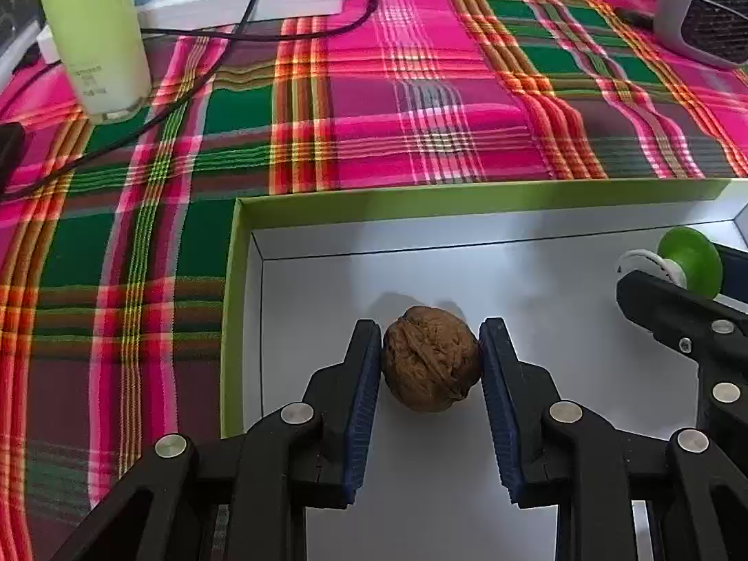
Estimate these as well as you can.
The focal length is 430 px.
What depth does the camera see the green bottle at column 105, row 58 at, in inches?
6.0 in.

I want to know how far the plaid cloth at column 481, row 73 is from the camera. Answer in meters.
0.237 m.

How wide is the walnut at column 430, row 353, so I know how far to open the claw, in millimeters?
29 mm.

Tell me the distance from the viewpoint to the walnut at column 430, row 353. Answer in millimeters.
109 mm.

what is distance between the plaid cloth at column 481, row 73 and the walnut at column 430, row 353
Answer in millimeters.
179 mm.

